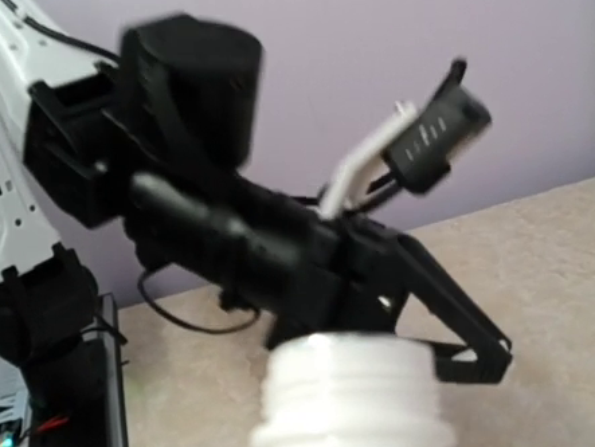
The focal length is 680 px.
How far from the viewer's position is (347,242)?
0.299m

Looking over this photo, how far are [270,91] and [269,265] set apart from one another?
497 millimetres

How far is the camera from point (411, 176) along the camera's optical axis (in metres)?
0.307

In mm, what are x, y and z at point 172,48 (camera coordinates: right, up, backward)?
(-56, 77, -297)

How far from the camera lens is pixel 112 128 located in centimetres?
35.0

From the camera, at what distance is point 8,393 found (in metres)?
0.644

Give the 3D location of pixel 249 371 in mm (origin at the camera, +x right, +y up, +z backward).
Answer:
(-45, -135, -623)

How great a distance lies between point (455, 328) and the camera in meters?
0.299

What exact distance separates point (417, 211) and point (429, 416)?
82.5 cm

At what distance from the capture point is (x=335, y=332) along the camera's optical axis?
0.986ft

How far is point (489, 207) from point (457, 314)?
66.6 centimetres

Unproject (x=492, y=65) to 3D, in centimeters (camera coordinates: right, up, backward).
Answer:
(25.4, 20.7, -85.7)

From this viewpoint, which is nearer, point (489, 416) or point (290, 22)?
point (489, 416)

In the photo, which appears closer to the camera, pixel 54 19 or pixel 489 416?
pixel 489 416

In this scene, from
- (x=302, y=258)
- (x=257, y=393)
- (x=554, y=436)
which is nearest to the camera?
(x=302, y=258)

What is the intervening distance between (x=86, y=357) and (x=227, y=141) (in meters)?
0.369

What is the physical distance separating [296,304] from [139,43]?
0.448 feet

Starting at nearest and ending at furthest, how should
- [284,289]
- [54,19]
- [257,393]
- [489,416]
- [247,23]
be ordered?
[284,289], [489,416], [257,393], [54,19], [247,23]

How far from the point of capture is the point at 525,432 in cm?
48.2

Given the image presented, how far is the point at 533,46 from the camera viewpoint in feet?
2.839

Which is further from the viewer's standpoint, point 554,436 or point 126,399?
point 126,399

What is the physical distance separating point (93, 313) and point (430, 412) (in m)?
0.519

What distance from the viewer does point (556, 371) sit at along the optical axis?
0.539m
